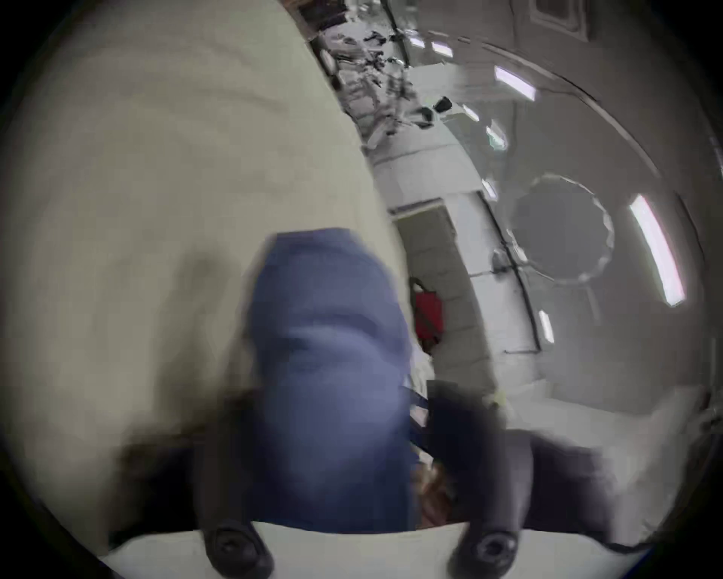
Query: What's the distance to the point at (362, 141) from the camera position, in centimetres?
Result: The depth is 217.1 centimetres.
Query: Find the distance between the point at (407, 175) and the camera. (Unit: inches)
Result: Around 111.5 inches.
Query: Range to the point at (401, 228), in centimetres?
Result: Its depth is about 130.0 centimetres.
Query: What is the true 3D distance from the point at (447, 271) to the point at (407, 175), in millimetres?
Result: 2354 millimetres
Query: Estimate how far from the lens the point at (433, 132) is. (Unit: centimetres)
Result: About 290.6 centimetres.
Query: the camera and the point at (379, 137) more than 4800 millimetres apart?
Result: No.
